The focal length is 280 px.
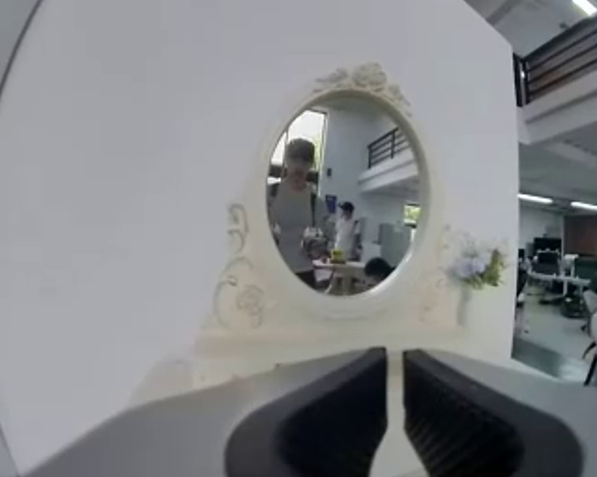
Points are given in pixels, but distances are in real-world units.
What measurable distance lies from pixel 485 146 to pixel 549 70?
9.673ft

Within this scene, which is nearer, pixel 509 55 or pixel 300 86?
pixel 300 86

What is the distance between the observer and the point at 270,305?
701 mm

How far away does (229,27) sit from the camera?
674 millimetres

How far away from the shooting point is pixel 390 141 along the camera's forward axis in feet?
2.490

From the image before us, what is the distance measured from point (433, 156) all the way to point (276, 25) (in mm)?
598

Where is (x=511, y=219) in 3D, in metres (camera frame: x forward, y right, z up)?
(0.816, 0.756, 0.055)

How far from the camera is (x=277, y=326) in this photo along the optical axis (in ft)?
2.313

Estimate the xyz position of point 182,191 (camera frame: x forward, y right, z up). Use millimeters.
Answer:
(673, -272, 103)

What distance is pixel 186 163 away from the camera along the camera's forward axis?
672 mm

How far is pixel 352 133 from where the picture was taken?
0.745 m

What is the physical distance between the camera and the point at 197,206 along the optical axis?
2.222 ft

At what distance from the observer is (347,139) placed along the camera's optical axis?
2.441 feet

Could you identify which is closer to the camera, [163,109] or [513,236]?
[163,109]

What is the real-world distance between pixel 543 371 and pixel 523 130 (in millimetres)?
2646

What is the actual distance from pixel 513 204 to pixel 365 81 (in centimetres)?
69.6

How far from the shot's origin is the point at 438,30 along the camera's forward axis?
0.760 metres

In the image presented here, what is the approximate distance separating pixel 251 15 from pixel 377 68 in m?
0.388

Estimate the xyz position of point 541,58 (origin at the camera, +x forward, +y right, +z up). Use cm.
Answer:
(213.9, 280.6, 223.3)

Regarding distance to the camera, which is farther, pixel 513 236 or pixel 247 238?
pixel 513 236

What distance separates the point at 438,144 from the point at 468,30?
1.875 ft
